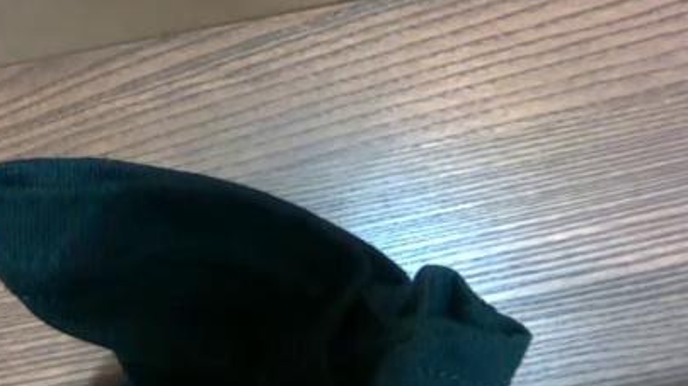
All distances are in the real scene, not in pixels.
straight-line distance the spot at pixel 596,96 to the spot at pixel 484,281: 10.9 centimetres.
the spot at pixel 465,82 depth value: 28.5 centimetres.
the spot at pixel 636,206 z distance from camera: 27.5 centimetres.
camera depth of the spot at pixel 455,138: 27.8 centimetres.
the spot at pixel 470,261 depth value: 26.4 centimetres.
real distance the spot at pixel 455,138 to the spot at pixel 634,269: 10.1 centimetres.
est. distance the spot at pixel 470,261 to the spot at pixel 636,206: 8.2 centimetres.
